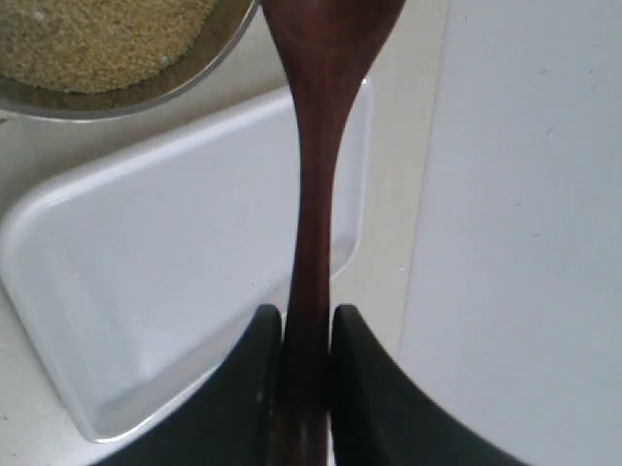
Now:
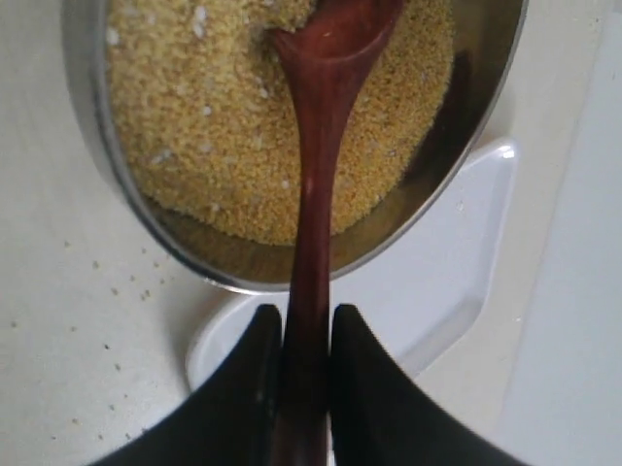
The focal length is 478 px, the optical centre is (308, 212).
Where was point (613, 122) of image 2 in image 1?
[466, 71]
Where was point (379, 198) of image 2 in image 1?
[167, 60]
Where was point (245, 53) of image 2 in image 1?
out of view
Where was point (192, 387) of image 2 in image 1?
[5, 287]
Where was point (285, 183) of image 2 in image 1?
[37, 15]
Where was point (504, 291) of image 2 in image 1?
[381, 239]
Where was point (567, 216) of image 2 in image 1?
[436, 168]
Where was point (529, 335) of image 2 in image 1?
[414, 289]
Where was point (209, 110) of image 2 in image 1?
out of view
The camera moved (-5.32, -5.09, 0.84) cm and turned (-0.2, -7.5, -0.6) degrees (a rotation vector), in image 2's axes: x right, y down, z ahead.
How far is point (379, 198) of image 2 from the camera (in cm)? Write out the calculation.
In image 1: (167, 60)
Lens distortion: small
Corrected for the turn = (167, 60) rotated by (0.2, 7.5, 0.6) degrees = (234, 61)
Parallax in x = 234 - 379 = -145 px
Pixels from centre = 234 - 308 = -74 px
Depth = (focal length * move right - pixels from centre * move ahead) / parallax = (478 * (-5.32) - (-74) * 0.84) / (-145) = (-2542.96 - (-62.16)) / (-145) = -2480.8 / (-145) = 17.1 cm
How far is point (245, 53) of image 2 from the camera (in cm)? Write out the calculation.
In image 1: out of view, so can't triangulate
Depth ~ 12.6 cm
